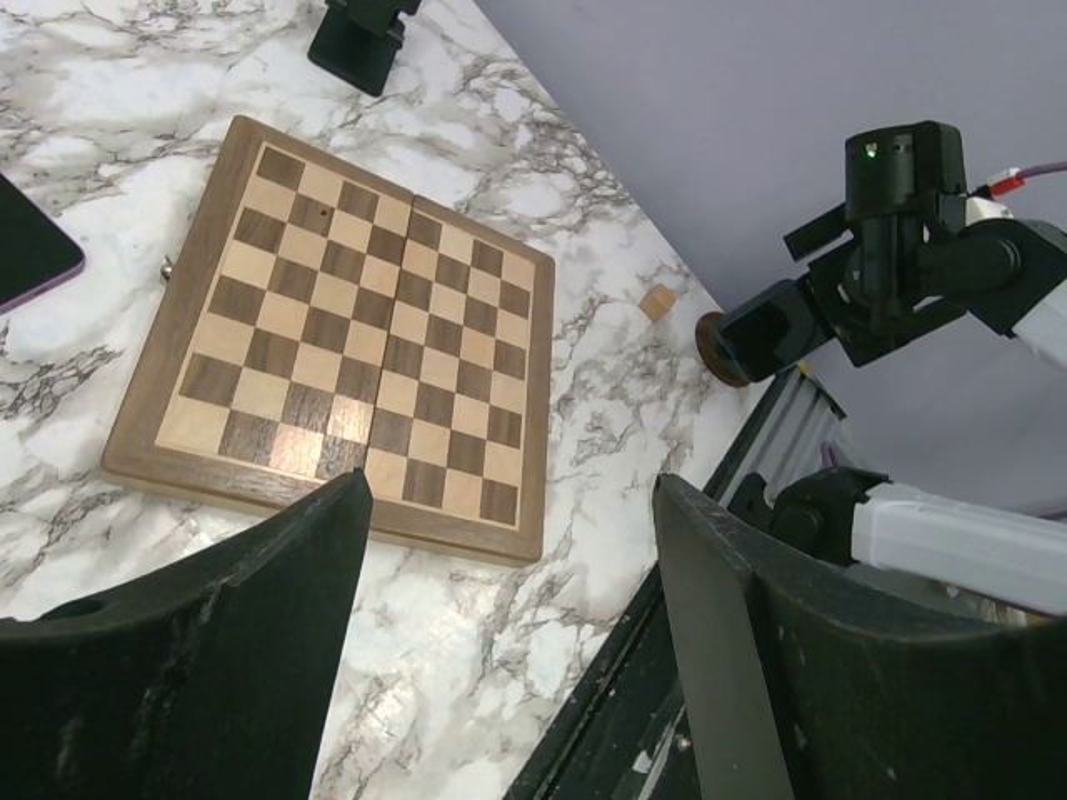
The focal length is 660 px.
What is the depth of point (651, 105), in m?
0.74
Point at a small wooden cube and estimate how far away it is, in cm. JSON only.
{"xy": [661, 299], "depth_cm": 68.5}
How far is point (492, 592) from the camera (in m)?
0.48
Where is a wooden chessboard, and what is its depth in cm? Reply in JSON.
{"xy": [345, 325], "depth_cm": 46.6}
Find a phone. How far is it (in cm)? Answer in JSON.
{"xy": [42, 257], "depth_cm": 39.0}
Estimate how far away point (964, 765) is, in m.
0.05
